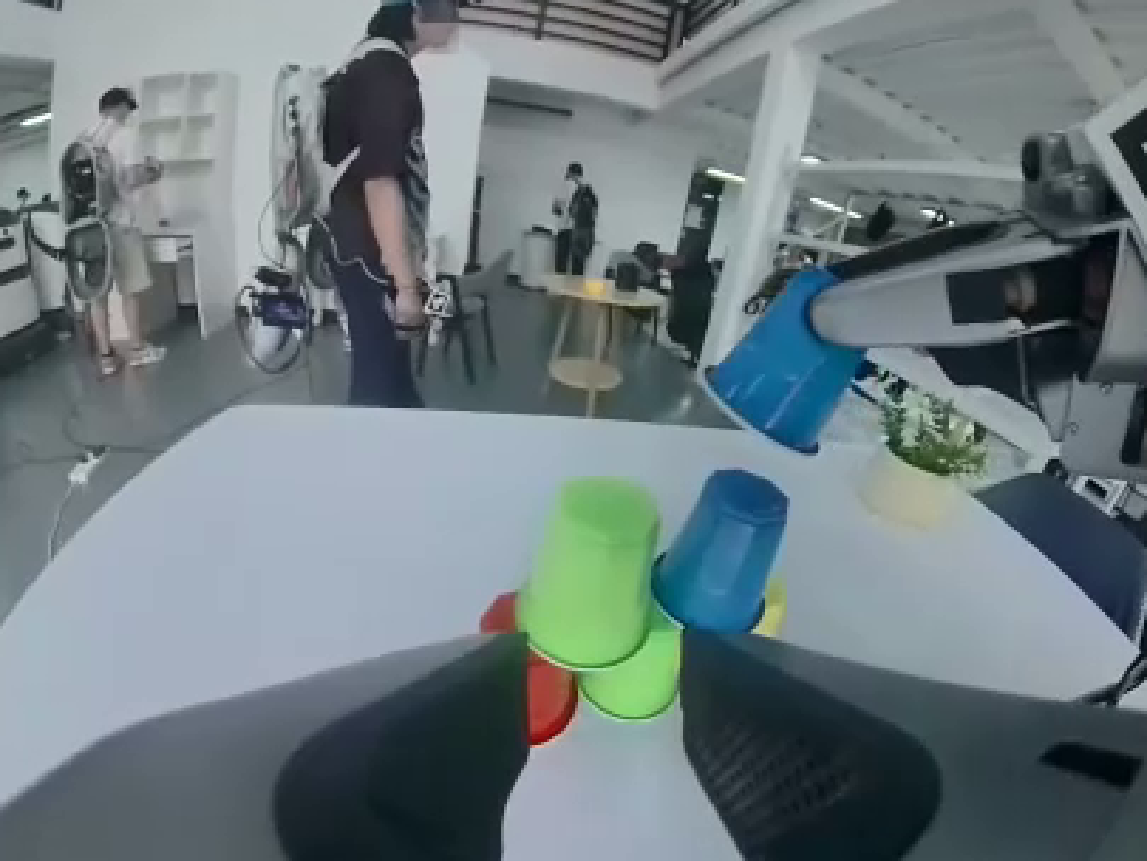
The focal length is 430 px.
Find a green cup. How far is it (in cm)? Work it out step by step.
Pixel: (584, 610)
Opposite edges: (538, 554), (651, 592)
Span in pixels = √((651 − 538)² + (592 − 554)²) = 119 px
True span ≈ 5.8 cm
Depth = focal length × true span / span in pixels = 430 × 5.8 / 119 = 21.0 cm
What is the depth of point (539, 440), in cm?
56.6
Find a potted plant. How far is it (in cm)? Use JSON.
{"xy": [930, 448], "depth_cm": 50.4}
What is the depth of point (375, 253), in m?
1.02
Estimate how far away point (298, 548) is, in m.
0.33
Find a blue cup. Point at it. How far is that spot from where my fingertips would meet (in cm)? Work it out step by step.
Where the fingertips would meet: at (629, 622), depth ≈ 11.0 cm
Blue cup: at (709, 579), depth ≈ 22.1 cm
Ahead = object depth − fingertip depth = 22.1 − 11.0 = 11.1 cm
Right of the fingertips ≈ 5.1 cm
Down from the fingertips ≈ 3.0 cm
Total distance = √(ahead² + right² + down²) = √(11.1² + 5.1² + 3.0²) = 12.6 cm
